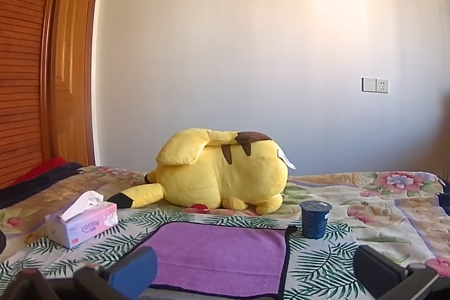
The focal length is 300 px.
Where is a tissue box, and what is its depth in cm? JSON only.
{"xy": [88, 224], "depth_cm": 54.5}
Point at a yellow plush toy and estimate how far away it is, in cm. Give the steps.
Location: (215, 169)
Edges: (200, 203), (203, 128)
Apparent span = sqrt((203 - 200)^2 + (203 - 128)^2) = 75 px
Physical span ≈ 21.3 cm
Distance from the camera = focal length * physical span / apparent span = 300 * 21.3 / 75 = 85.2 cm
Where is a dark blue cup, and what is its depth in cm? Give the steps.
Location: (314, 211)
Edges: (301, 219), (327, 219)
Apparent span = 327 - 301 = 26 px
Physical span ≈ 5.2 cm
Distance from the camera = focal length * physical span / apparent span = 300 * 5.2 / 26 = 60.0 cm
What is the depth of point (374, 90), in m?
1.650
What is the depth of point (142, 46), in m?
1.763
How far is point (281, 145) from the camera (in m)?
1.813
